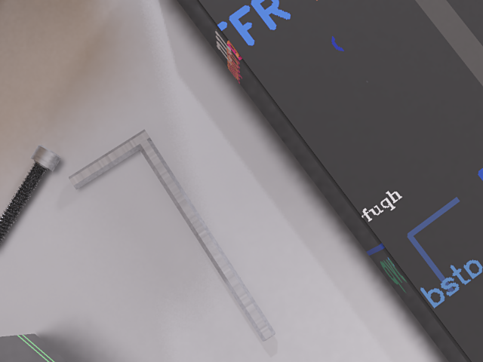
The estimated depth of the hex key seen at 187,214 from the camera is 350 mm.
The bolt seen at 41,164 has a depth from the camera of 348 mm.
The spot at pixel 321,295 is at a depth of 350 mm.
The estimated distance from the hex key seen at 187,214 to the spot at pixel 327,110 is 65 mm.
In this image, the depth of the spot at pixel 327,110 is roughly 323 mm.
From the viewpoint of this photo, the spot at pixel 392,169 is 321 mm away.
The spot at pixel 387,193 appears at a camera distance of 320 mm.
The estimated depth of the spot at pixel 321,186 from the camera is 347 mm.
